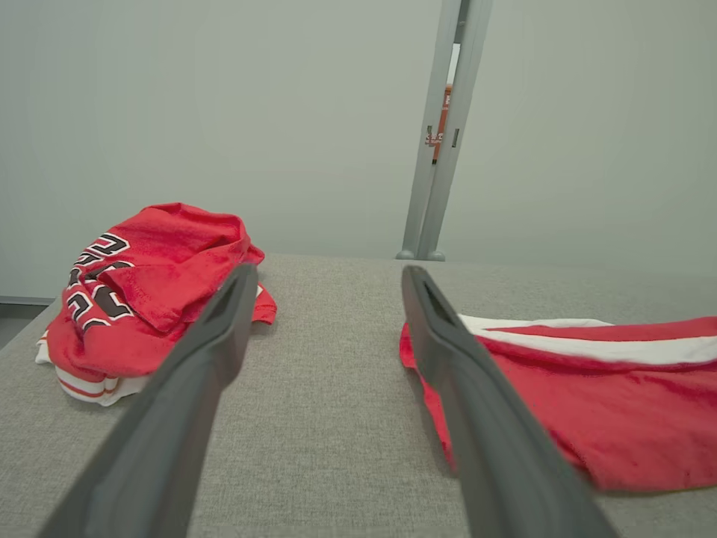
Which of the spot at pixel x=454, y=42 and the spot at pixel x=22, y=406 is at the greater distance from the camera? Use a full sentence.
Given the spot at pixel x=454, y=42 and the spot at pixel x=22, y=406, the farther one from the lens is the spot at pixel x=454, y=42.
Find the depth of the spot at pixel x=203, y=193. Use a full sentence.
The distance from the camera to the spot at pixel x=203, y=193 is 693 millimeters.
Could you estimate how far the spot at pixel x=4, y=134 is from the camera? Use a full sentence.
In this image, the depth of the spot at pixel x=4, y=134 is roughly 586 millimeters.
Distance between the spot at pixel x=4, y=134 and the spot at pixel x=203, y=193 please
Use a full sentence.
The straight-line distance between the spot at pixel x=4, y=134 and the spot at pixel x=203, y=193 is 385 millimeters.
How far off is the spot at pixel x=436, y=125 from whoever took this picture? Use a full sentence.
The estimated depth of the spot at pixel x=436, y=125 from the camera is 693 millimeters.
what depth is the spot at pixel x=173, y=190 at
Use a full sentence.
The camera is separated from the spot at pixel x=173, y=190 by 682 millimeters.
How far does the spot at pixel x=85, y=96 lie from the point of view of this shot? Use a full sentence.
From the look of it, the spot at pixel x=85, y=96 is 581 millimeters from the camera.
